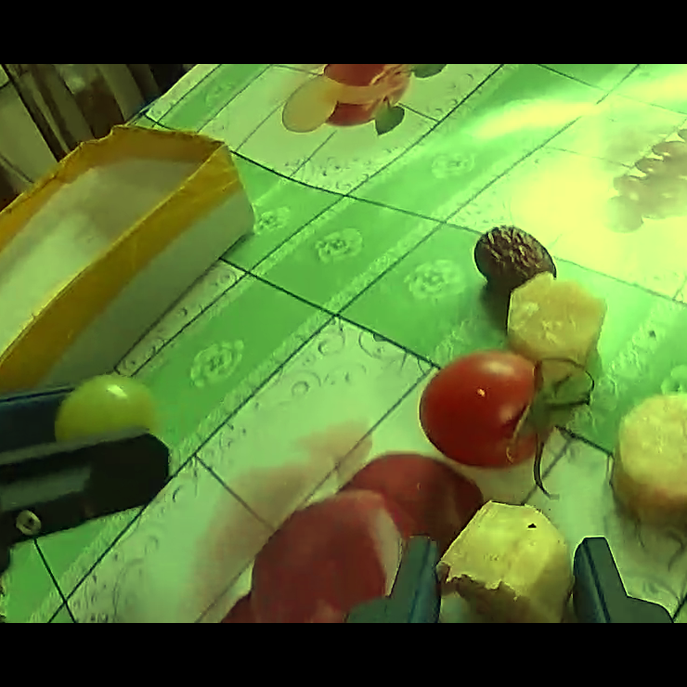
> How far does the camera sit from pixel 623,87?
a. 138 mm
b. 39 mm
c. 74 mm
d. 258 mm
d. 258 mm
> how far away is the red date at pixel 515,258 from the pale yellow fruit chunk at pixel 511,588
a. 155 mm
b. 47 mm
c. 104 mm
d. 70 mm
c. 104 mm
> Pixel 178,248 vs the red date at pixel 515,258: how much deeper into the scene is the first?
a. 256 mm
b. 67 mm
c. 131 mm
b. 67 mm
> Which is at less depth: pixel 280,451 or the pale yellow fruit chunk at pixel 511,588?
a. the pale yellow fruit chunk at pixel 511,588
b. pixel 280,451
a. the pale yellow fruit chunk at pixel 511,588
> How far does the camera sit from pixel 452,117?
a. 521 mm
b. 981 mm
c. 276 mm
c. 276 mm
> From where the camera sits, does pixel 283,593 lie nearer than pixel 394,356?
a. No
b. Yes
b. Yes
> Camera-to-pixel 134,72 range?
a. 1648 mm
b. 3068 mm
a. 1648 mm
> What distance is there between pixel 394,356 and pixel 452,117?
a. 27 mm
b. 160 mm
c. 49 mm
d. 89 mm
b. 160 mm
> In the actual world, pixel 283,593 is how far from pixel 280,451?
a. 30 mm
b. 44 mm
b. 44 mm
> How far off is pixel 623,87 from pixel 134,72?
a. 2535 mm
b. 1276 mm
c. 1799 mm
c. 1799 mm
